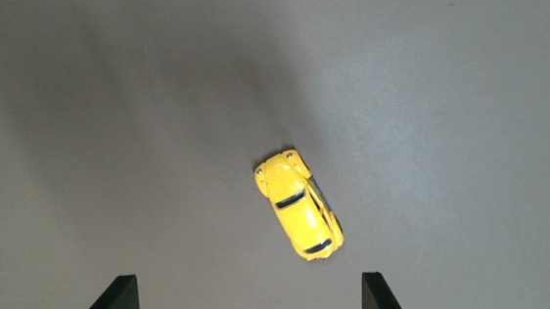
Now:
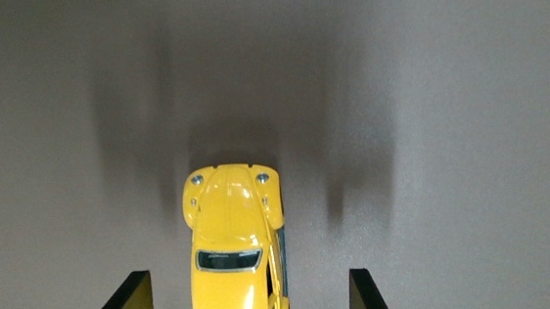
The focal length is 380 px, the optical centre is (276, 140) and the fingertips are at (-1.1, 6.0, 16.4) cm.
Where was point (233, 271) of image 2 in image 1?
[295, 203]
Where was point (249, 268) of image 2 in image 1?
[302, 198]
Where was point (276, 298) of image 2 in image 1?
[323, 209]
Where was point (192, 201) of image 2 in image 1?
[262, 182]
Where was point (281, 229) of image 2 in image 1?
[311, 177]
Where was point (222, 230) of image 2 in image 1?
[282, 188]
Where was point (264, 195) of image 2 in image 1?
[293, 162]
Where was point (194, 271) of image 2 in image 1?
[277, 212]
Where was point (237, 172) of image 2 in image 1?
[276, 159]
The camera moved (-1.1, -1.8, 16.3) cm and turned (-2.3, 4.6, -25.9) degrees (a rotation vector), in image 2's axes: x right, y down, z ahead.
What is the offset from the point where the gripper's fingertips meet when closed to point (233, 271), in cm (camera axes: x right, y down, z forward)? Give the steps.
Same point in image 1: (295, 203)
Lens distortion: small
Without the rotation = (295, 203) rotated by (2.3, -4.6, 25.9) degrees = (240, 183)
Shift in y = 183 - 271 = -88 px
Pixels from centre = 183 - 140 = 43 px
Depth = (focal length × move down - pixels from centre × move ahead) / shift = (380 × (-1.8) - 43 × 16.3) / (-88) = (-684 - 700.9) / (-88) = -1384.9 / (-88) = 15.7 cm
Right of the camera = (x - centre x) × depth / focal length = (233 - 276) × 15.7 / 380 = -1.8 cm
Down from the camera = (y - centre y) × depth / focal length = (271 - 140) × 15.7 / 380 = 5.4 cm
From the fingertips = (right, down, depth) - fingertips = (-1.8, 5.4, 15.7) - (-1.1, 6.0, 16.4) = (-0.7, -0.6, -0.7) cm
Between the fingers? yes
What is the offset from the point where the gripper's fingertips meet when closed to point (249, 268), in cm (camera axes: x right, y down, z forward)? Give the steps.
Same point in image 1: (302, 198)
Lens distortion: small
Without the rotation = (302, 198) rotated by (2.3, -4.6, 25.9) degrees = (248, 182)
Shift in y = 182 - 268 = -86 px
Pixels from centre = 182 - 140 = 42 px
Depth = (focal length × move down - pixels from centre × move ahead) / shift = (380 × (-1.8) - 42 × 16.3) / (-86) = (-684 - 684.6) / (-86) = -1368.6 / (-86) = 15.9 cm
Right of the camera = (x - centre x) × depth / focal length = (249 - 276) × 15.9 / 380 = -1.1 cm
Down from the camera = (y - centre y) × depth / focal length = (268 - 140) × 15.9 / 380 = 5.4 cm
From the fingertips = (right, down, depth) - fingertips = (-1.1, 5.4, 15.9) - (-1.1, 6.0, 16.4) = (0.0, -0.6, -0.5) cm
Between the fingers? yes
